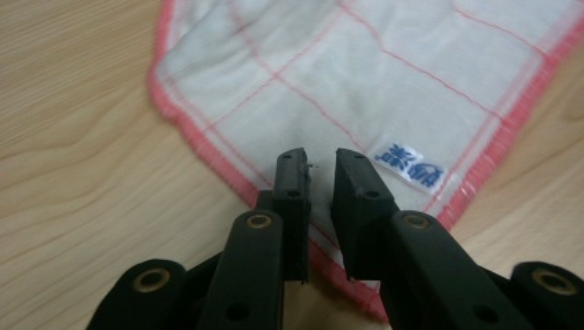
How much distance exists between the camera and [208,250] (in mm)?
106

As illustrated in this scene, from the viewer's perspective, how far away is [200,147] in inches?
4.81

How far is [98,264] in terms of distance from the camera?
105 millimetres

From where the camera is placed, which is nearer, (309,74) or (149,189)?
(149,189)

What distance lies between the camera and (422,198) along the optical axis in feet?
0.37

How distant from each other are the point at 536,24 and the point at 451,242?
0.489ft

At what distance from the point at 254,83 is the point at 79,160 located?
0.260 feet

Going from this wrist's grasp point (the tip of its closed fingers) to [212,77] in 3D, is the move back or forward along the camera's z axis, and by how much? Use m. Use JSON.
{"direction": "forward", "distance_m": 0.023}

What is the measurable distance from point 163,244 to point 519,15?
0.20 metres

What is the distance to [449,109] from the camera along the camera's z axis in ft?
0.42

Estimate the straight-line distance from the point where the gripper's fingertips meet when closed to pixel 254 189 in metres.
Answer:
0.02

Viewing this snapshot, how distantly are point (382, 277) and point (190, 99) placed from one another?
105mm

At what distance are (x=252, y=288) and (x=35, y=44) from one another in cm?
17.4

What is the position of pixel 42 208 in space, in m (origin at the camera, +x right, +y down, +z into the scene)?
(-0.096, 0.016, 0.113)

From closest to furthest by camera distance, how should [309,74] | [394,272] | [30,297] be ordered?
[394,272] → [30,297] → [309,74]

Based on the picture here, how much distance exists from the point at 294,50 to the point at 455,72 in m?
0.07

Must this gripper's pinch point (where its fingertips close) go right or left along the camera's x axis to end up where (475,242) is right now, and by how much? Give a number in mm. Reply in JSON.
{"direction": "right", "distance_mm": 56}

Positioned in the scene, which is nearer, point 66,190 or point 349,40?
point 66,190

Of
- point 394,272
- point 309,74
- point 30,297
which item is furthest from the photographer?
point 309,74

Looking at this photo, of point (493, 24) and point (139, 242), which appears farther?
point (493, 24)

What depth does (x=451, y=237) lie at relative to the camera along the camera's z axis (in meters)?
0.06

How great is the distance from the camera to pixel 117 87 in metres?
0.14

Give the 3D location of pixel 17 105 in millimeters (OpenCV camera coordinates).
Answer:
(-122, -27, 132)

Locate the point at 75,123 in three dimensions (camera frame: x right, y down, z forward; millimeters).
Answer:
(-94, -18, 128)

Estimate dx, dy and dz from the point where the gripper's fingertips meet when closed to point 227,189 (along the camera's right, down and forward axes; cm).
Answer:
(-3.4, 0.2, 0.2)

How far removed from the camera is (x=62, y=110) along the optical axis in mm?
131

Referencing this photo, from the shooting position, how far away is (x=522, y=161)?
0.12 m
